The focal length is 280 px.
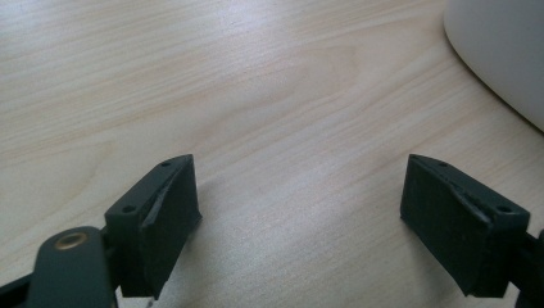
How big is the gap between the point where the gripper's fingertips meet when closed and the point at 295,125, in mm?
32

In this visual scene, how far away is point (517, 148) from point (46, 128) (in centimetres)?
22.6

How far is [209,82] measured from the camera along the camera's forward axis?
149mm

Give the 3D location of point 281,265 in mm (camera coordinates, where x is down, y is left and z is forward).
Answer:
(42, -4, 106)

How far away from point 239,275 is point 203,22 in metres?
0.147

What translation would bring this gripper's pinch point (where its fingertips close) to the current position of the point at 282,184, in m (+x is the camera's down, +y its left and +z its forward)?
(0.006, 0.005, 0.008)

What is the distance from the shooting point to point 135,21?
0.173 metres

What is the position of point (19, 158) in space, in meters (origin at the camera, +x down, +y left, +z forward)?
(0.002, 0.116, 0.127)

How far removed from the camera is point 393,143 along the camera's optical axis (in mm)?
132

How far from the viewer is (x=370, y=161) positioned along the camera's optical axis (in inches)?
5.01

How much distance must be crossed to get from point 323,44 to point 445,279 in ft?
0.430

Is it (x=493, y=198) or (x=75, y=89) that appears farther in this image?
(x=75, y=89)

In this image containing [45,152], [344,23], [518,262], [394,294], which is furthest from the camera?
[344,23]

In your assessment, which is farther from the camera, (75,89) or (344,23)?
(344,23)

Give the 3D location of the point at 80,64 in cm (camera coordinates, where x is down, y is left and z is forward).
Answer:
(-5.0, 10.8, 15.6)

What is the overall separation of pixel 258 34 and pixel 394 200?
0.120 meters

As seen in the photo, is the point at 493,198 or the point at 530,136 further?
the point at 530,136

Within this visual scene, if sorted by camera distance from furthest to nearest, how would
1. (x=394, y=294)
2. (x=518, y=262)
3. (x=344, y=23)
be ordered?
(x=344, y=23) > (x=394, y=294) > (x=518, y=262)

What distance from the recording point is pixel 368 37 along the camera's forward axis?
166 mm

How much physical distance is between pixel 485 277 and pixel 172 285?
97 mm

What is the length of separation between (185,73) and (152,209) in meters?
0.103

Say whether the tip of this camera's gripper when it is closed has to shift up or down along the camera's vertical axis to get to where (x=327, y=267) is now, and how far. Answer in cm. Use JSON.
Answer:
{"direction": "down", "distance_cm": 3.6}

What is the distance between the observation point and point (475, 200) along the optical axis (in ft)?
0.219

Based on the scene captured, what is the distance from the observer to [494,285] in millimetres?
65

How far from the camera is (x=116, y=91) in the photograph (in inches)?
5.76

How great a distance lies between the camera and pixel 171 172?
8.1cm

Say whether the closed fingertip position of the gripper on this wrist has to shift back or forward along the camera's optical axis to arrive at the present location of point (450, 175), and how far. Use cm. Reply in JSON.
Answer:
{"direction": "back", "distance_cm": 3.6}
